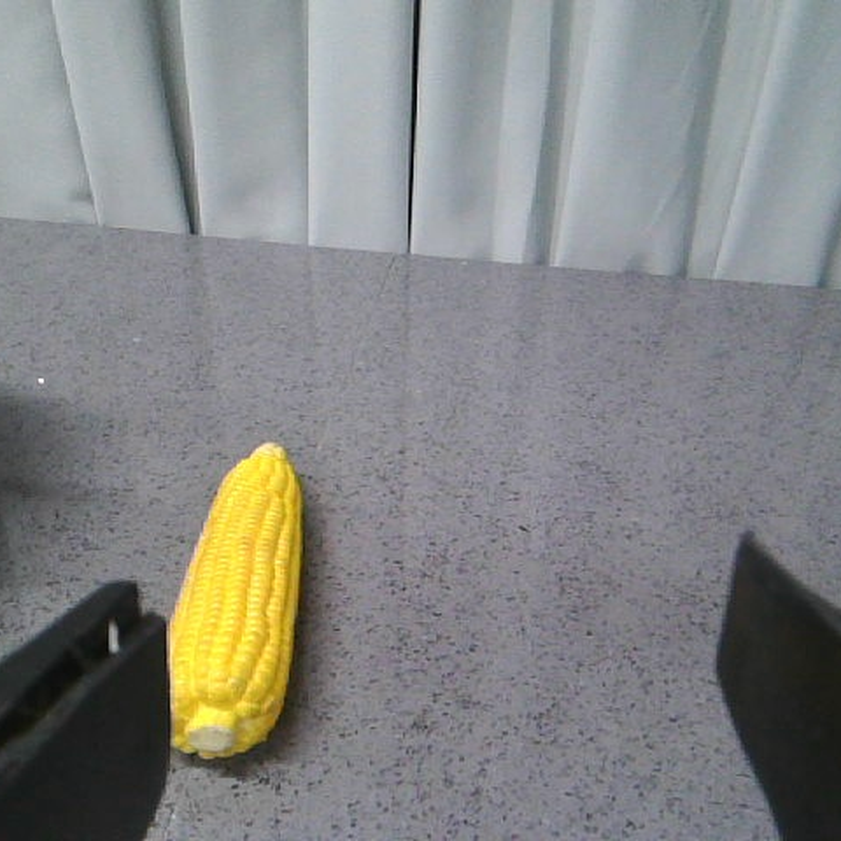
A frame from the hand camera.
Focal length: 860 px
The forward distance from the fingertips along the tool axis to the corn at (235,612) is 7.4 in.
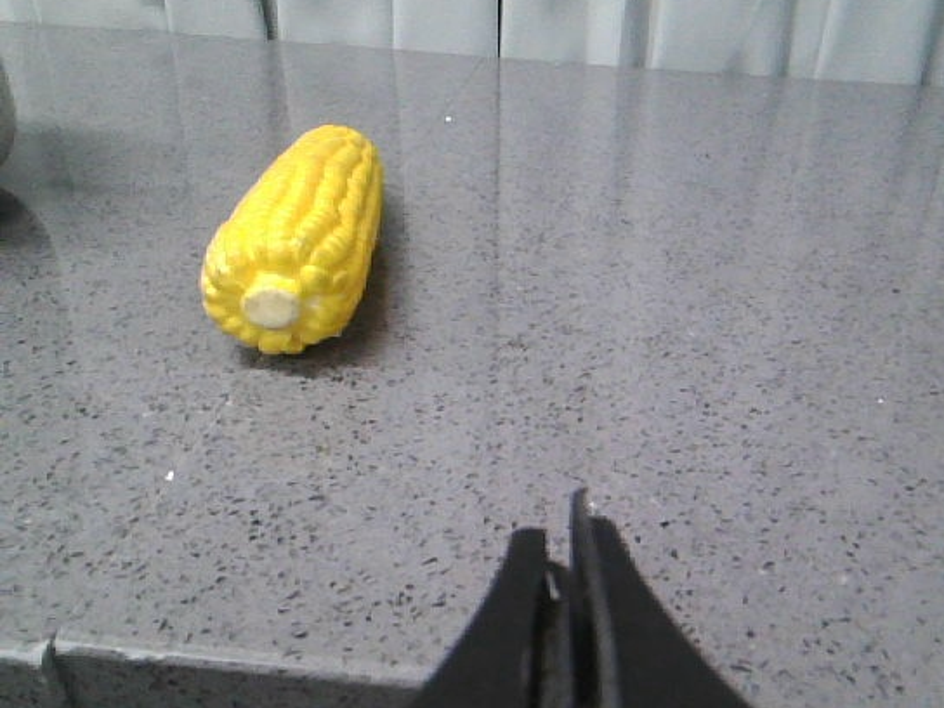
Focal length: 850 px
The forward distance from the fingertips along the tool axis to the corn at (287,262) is 6.3 in.
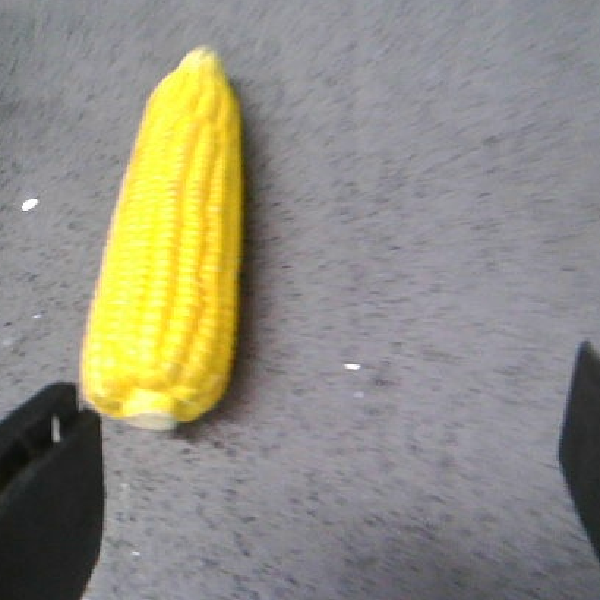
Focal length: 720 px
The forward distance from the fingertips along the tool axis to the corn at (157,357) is 4.0 in.
